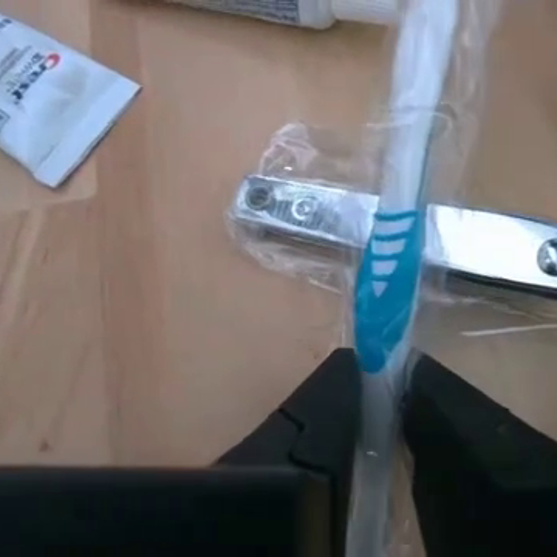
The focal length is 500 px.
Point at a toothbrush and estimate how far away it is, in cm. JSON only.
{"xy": [389, 279], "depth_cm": 9.9}
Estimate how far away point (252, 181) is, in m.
0.117
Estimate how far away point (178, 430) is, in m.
0.107
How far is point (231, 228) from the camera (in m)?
0.119
